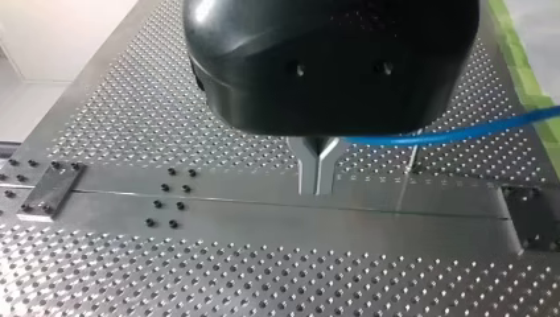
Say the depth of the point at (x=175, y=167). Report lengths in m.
0.58 metres or so.

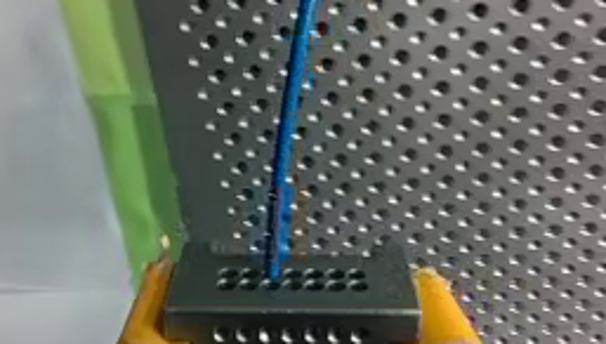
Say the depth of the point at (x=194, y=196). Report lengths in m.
0.44 metres or so.

